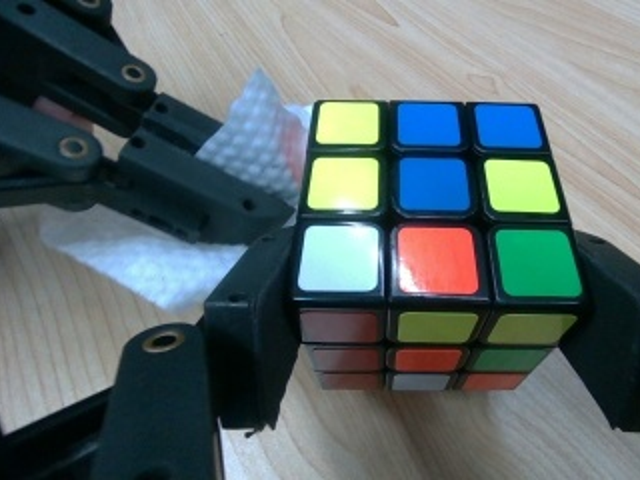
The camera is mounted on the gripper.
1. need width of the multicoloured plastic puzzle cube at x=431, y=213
about 48 mm
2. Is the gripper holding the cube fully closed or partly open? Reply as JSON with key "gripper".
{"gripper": "partly open"}
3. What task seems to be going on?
Wiping a puzzle cube
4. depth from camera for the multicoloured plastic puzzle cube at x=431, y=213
about 79 mm
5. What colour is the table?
Light wood brown
